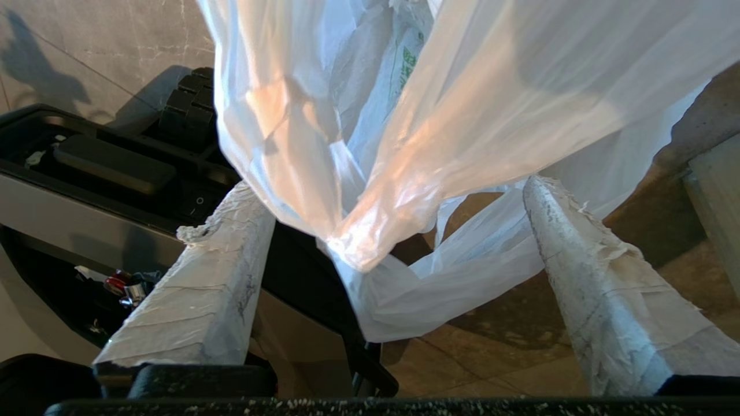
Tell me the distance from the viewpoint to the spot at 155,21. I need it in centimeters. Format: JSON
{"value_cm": 46.7}

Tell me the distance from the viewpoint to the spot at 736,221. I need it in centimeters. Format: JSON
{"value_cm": 31.4}

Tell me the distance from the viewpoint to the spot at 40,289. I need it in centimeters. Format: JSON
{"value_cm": 49.6}

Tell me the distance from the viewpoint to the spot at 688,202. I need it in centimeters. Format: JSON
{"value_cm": 43.2}

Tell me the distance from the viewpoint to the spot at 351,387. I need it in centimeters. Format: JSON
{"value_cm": 45.6}

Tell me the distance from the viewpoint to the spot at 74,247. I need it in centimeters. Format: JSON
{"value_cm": 34.7}

